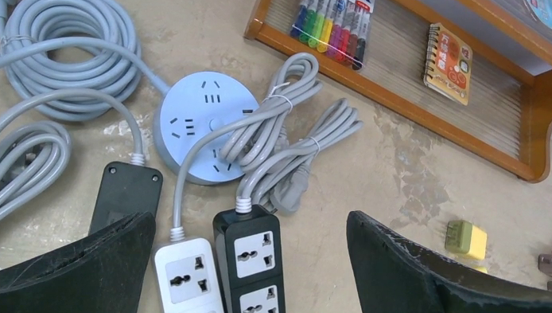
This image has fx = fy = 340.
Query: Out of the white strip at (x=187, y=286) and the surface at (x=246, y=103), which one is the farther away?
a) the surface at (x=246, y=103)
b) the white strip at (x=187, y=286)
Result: a
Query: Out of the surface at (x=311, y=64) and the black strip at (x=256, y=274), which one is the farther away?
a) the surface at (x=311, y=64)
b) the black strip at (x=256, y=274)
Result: a
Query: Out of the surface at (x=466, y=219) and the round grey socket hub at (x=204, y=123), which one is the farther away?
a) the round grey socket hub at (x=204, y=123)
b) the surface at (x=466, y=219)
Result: b
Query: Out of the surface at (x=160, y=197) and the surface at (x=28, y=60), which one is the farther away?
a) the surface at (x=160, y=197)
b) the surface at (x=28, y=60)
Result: a
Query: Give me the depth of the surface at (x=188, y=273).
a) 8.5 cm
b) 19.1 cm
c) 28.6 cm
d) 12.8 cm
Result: c
